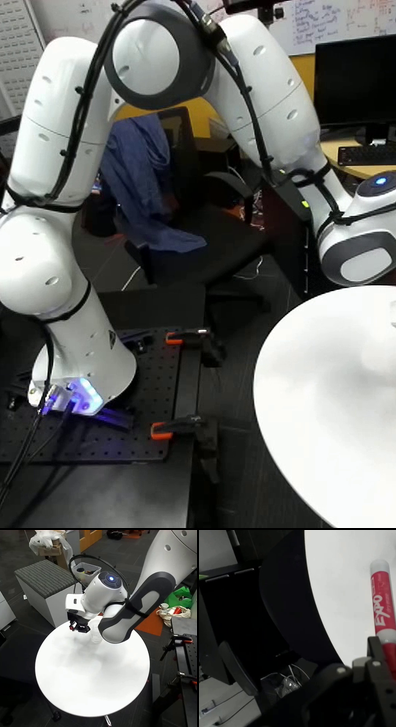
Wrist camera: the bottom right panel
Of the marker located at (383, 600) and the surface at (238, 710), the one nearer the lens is the marker located at (383, 600).
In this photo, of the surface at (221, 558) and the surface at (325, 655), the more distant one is the surface at (221, 558).
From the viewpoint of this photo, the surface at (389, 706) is 8.4 centimetres away.
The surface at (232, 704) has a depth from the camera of 181.6 centimetres.
